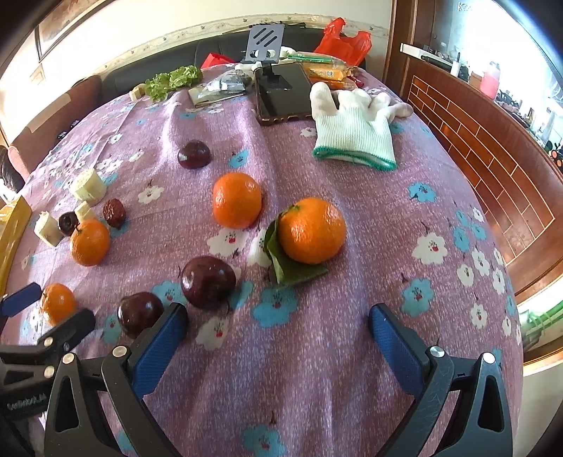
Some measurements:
Prompt: Please tell me the depth of the plum at (140, 314) as seen from the camera. Use inches.
Response: About 4 inches

Prompt: Guess how far the leafy orange at (311, 230) is from the lens. Use inches.
Response: About 4 inches

Prompt: In three-dimensional space, how far apart are the leafy orange at (311, 230) and the plum at (140, 314) in inches?
Response: About 4 inches

Prompt: Say whether pixel (241, 238) sits closer to the lens than pixel (176, 392) does.
Response: Nope

